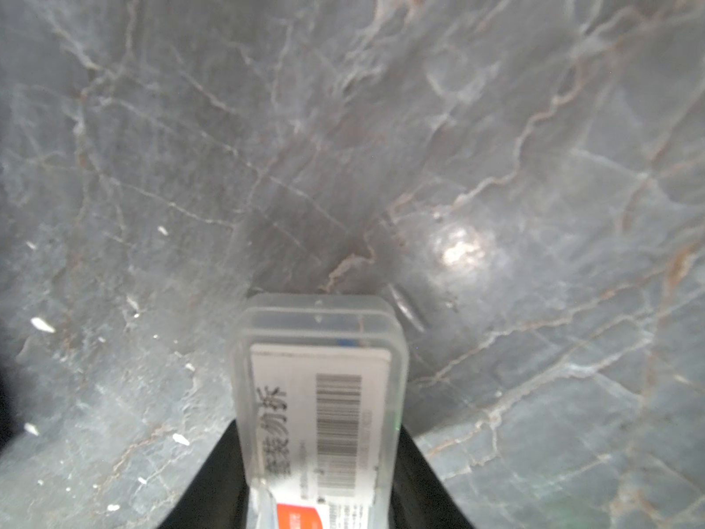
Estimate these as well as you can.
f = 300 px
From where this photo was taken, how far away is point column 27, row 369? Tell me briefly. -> Point column 27, row 369 appears at a camera distance of 0.086 meters.
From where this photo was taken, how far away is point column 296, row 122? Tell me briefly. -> Point column 296, row 122 appears at a camera distance of 0.061 meters.
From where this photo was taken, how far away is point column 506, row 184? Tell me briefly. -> Point column 506, row 184 appears at a camera distance of 0.068 meters.
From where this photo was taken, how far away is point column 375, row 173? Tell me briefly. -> Point column 375, row 173 appears at a camera distance of 0.066 meters.
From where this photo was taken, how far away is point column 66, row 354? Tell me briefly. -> Point column 66, row 354 appears at a camera distance of 0.084 meters.
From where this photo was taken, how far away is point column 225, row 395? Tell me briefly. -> Point column 225, row 395 appears at a camera distance of 0.091 meters.
